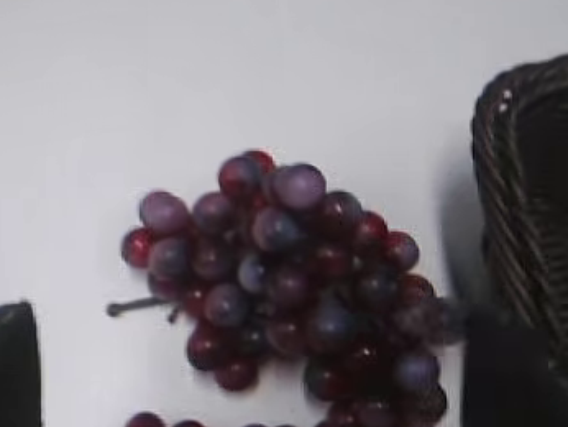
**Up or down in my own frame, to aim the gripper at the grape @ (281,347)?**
down

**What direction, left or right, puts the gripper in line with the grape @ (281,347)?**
right

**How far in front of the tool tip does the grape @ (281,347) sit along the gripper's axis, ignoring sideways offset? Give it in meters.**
0.186

